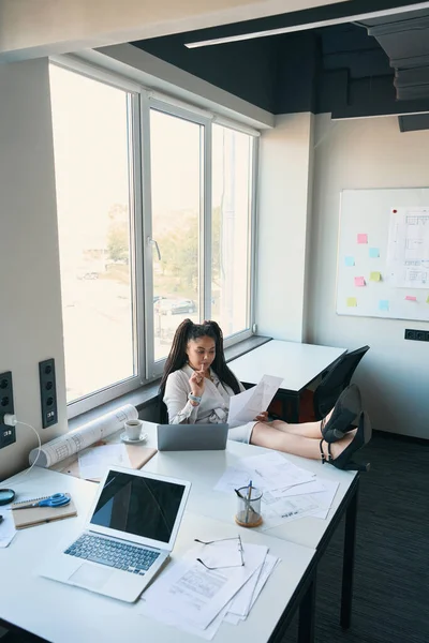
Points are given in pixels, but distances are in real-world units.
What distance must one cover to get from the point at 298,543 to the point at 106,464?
879 millimetres

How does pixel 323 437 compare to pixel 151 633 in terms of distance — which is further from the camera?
pixel 323 437

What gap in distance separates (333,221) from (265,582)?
3.30 meters

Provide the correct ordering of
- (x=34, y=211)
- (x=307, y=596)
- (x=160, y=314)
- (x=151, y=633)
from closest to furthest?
(x=151, y=633) < (x=307, y=596) < (x=34, y=211) < (x=160, y=314)

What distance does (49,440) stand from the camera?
218 cm

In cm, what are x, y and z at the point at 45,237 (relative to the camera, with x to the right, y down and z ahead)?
(-68, -34, 207)

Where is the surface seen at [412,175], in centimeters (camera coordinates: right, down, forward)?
(148, -110, 387)

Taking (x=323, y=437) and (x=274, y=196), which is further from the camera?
(x=274, y=196)

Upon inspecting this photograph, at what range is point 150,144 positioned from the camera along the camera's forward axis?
2.94 metres

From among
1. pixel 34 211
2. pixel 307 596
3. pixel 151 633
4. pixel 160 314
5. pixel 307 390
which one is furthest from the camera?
pixel 307 390

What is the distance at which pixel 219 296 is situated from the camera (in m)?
3.99

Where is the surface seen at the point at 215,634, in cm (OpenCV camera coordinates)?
(0, 74, 121)

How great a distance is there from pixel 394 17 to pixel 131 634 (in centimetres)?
247

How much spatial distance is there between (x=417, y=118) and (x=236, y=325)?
6.74 feet

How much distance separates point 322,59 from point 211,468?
11.1 feet

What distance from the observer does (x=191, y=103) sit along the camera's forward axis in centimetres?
323

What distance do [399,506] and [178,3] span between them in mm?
2918

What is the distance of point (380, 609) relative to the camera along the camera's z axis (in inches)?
90.6

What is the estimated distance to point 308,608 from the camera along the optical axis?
5.18ft

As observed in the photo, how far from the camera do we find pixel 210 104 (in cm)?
330

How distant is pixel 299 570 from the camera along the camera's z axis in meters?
1.45

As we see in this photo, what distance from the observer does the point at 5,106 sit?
1.85 metres

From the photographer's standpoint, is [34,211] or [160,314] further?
[160,314]
